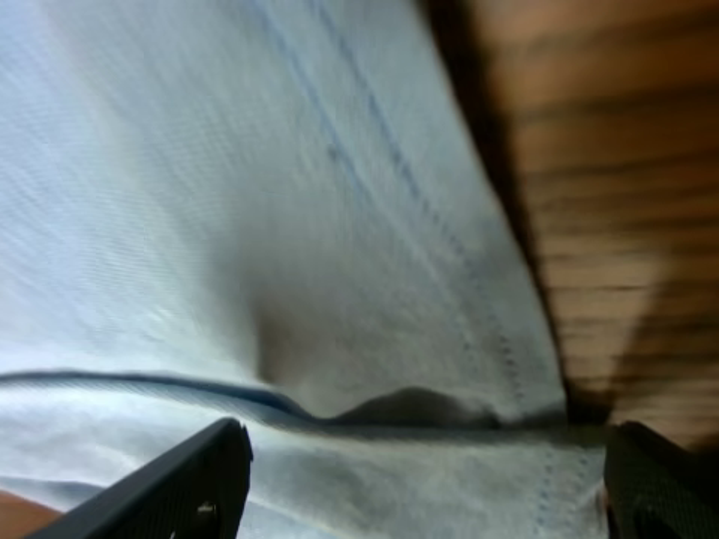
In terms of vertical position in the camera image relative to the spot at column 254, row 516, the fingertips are further up.
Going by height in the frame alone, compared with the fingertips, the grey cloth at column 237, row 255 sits higher.
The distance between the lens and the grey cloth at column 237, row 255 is 0.093 metres.
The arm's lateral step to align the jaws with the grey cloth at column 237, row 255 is 0.036 metres left.
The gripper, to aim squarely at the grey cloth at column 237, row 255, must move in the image up.
